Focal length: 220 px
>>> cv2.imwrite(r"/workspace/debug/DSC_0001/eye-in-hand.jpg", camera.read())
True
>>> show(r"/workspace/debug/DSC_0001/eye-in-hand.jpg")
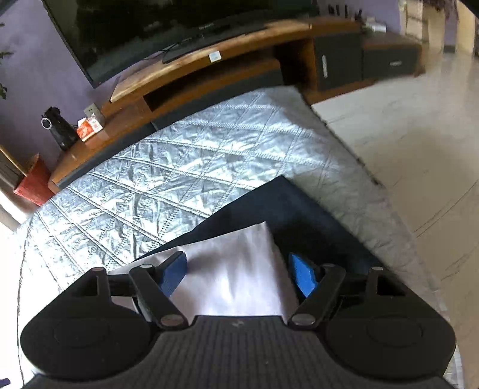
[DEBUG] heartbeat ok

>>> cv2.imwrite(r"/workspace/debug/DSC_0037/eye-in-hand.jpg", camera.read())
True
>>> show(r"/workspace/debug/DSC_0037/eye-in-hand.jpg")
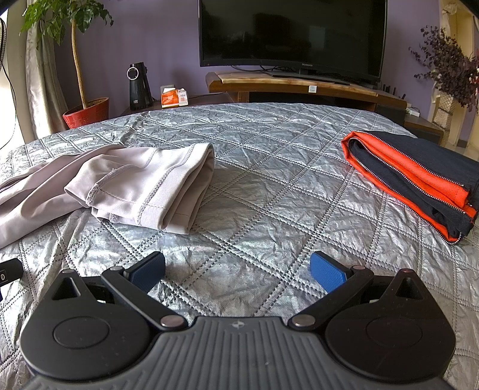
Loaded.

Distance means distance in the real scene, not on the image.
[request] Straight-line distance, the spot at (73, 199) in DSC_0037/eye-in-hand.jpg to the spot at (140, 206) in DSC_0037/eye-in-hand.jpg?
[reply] Around 0.089 meters.
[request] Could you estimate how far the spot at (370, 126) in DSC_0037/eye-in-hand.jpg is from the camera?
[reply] It's roughly 0.378 meters from the lens.
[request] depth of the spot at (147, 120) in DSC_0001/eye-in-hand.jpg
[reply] About 0.748 meters from the camera.
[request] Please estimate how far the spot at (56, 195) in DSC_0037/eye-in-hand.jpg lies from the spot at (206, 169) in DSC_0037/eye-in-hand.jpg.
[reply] They're about 0.161 meters apart.
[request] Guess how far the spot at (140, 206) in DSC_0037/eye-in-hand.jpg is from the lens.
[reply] That's 0.147 meters.
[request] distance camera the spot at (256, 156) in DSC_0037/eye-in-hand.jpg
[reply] Maybe 0.264 meters.
